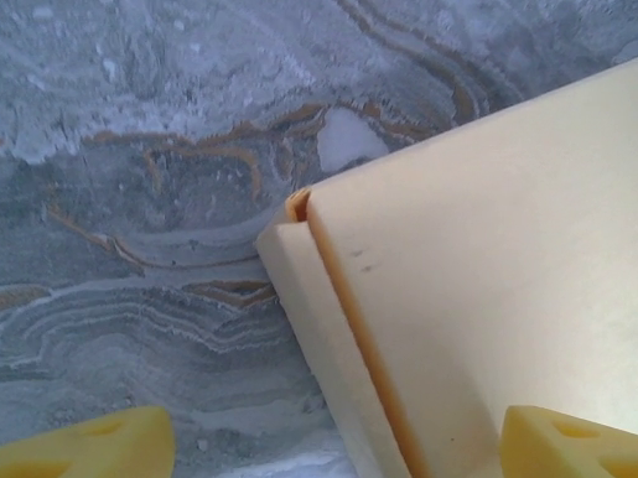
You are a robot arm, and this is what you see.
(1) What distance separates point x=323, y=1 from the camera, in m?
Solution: Point x=323, y=1 sits about 0.142 m away.
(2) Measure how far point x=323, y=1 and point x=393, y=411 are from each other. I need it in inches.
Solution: 4.5 in
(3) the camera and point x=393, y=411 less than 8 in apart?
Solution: Yes.
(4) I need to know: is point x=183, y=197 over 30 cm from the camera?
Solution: No.
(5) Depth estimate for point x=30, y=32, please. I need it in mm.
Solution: 118 mm from the camera.
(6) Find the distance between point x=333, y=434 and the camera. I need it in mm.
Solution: Maybe 130 mm.
